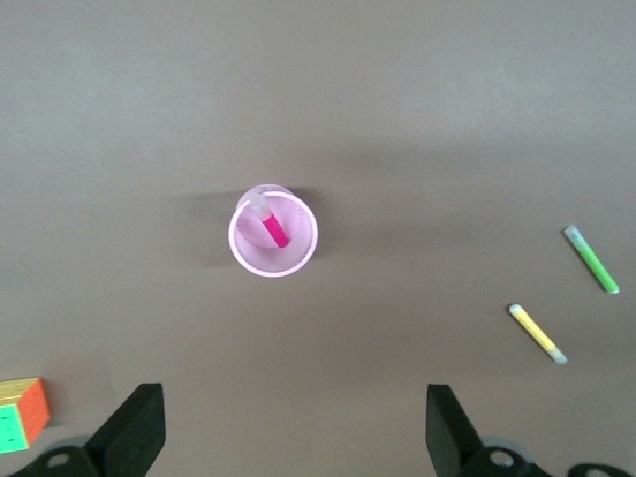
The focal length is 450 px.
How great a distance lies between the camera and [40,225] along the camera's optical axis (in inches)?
20.26

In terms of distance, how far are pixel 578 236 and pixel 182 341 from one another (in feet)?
1.837

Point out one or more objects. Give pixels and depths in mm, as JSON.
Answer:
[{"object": "colour cube", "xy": [2, 416], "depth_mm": 502}]

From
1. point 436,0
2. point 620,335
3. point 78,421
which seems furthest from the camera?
point 620,335

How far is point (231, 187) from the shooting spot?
0.537 meters

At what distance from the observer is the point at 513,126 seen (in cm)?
57.4

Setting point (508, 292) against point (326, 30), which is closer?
point (326, 30)

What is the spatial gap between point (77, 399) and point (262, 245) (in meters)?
0.309

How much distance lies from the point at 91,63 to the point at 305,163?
257 millimetres

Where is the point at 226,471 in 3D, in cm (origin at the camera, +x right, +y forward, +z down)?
(-13.0, 62.8, 33.1)

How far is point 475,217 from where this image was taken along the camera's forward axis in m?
0.596

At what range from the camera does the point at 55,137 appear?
1.627 feet

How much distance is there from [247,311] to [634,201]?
0.567m

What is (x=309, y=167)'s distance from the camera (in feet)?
1.793

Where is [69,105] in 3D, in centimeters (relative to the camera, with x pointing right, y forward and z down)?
(-27.2, 49.0, -14.6)

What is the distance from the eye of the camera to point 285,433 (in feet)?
2.061

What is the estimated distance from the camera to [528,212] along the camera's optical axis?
606 mm

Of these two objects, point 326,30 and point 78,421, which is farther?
point 78,421
